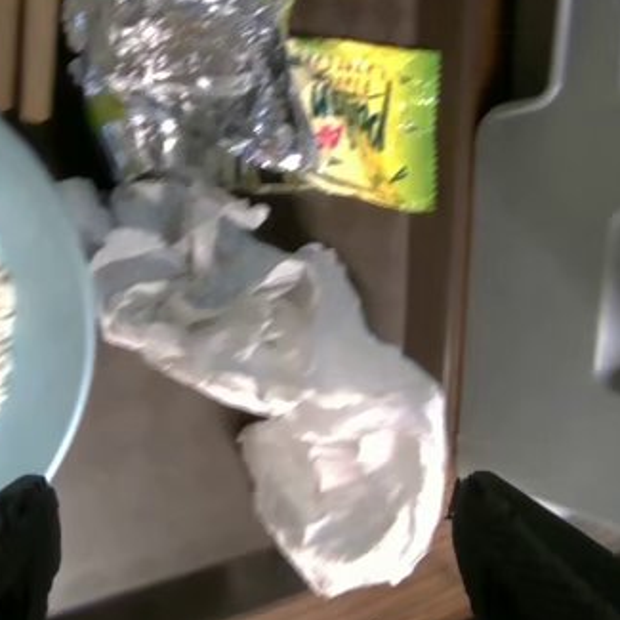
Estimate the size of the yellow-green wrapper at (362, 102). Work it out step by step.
Real size ≈ 5.3 cm
Edge pixels: (360, 198), (364, 45)
Apparent size = √((364 - 360)² + (198 - 45)²) = 153 px
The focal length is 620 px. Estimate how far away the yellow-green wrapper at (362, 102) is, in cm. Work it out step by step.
Distance = focal length · real size / apparent size = 620 · 5.3 / 153 = 21.5 cm
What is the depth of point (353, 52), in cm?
20.8
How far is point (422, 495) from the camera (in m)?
0.161
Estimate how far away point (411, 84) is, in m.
0.216
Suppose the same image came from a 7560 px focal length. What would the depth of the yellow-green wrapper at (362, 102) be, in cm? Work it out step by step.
Distance = focal length · real size / apparent size = 7560 · 5.3 / 153 = 261.9 cm
